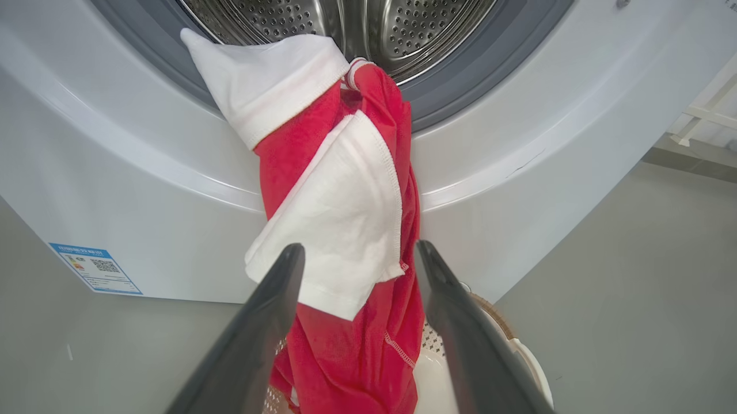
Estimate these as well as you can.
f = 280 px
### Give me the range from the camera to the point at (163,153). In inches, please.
9.3

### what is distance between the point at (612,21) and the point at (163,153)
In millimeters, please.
350

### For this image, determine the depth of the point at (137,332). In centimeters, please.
38.0

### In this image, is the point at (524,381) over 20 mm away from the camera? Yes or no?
yes

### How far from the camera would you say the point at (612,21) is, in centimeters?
17.4

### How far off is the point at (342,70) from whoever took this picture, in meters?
0.202

